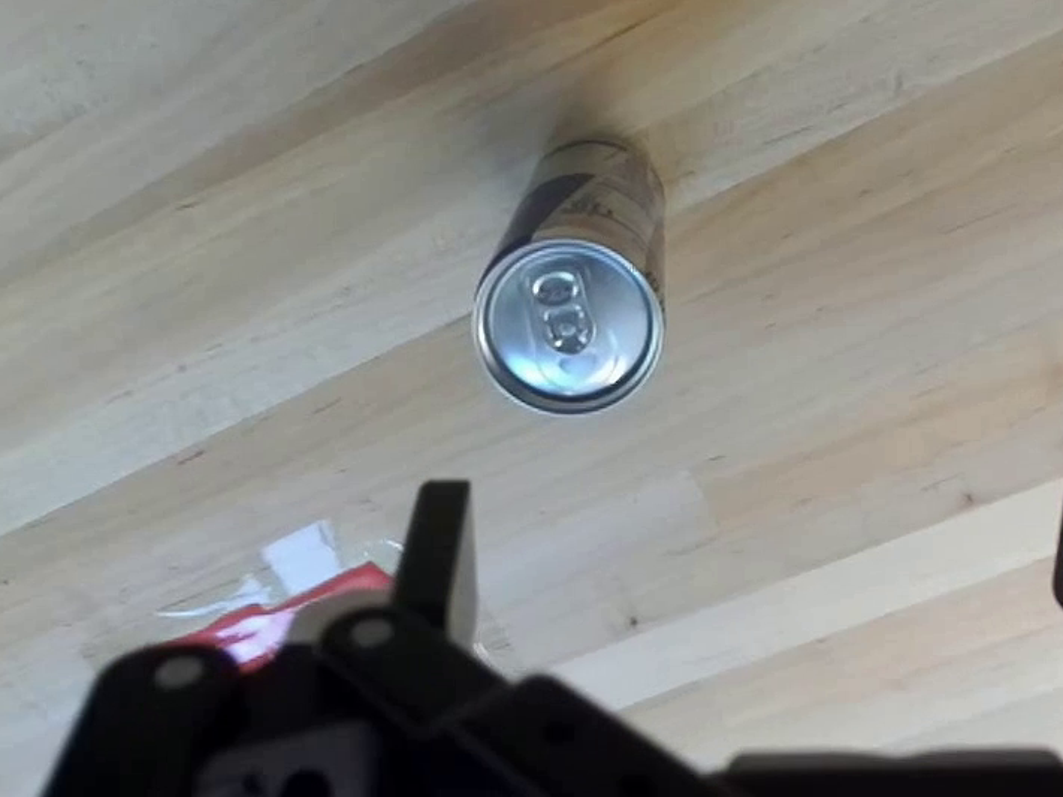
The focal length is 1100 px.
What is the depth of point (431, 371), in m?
0.446
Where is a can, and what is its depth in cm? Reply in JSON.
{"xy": [567, 311], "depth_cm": 29.2}
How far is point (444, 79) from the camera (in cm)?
39.7
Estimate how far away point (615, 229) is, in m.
0.296
